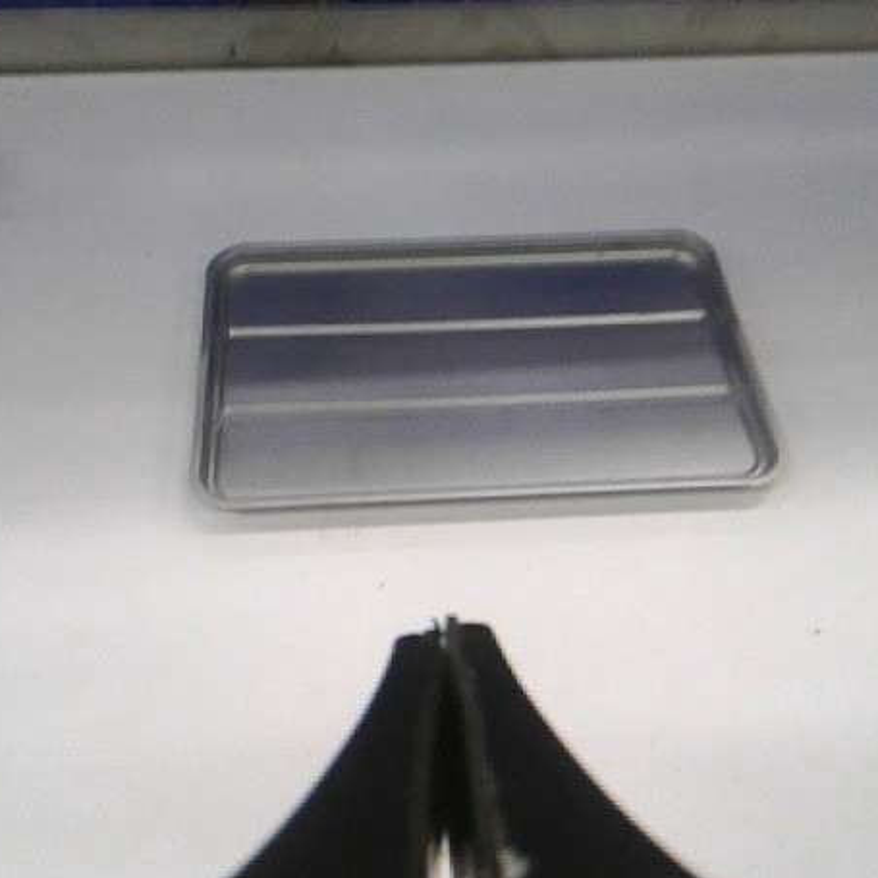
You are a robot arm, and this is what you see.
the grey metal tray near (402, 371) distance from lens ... 41 cm
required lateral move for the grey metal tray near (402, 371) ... left
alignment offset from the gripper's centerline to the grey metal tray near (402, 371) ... left by 2 cm, down by 4 cm
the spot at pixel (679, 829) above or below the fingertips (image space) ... below
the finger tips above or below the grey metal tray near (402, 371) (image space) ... below
